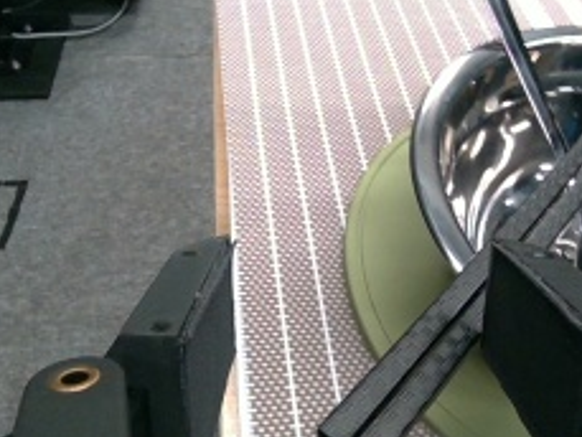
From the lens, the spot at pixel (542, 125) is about 17.2 cm away.
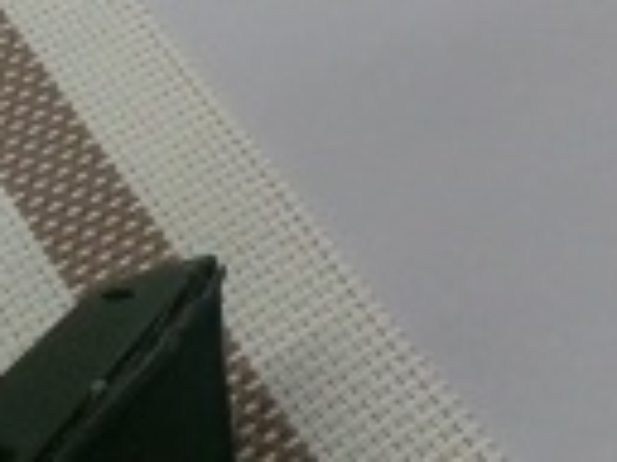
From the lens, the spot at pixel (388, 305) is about 11.2 cm away.
